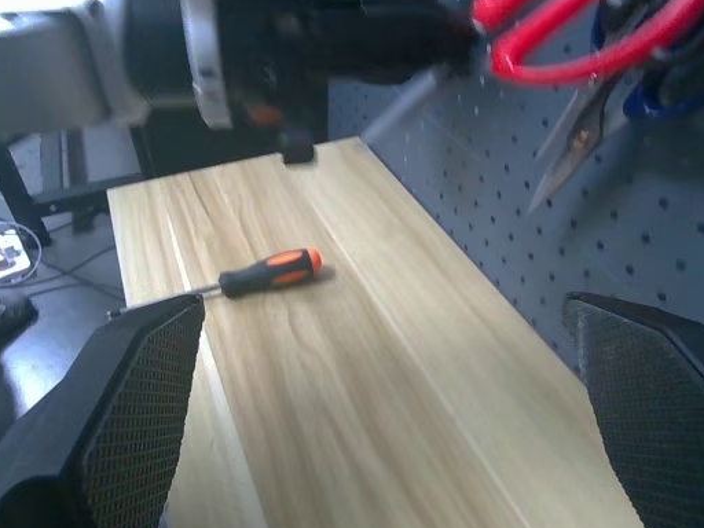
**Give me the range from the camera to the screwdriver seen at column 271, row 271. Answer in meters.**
Roughly 0.45 m.

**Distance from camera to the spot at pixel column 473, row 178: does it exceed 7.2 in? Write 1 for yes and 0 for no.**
1

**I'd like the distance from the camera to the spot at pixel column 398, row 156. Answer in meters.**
Roughly 0.58 m.

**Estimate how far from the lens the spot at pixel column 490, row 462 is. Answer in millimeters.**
Roughly 346 mm.

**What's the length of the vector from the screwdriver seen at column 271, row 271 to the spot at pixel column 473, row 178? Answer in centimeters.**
Roughly 18 cm.

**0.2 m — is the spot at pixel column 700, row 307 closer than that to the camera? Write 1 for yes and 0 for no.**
0

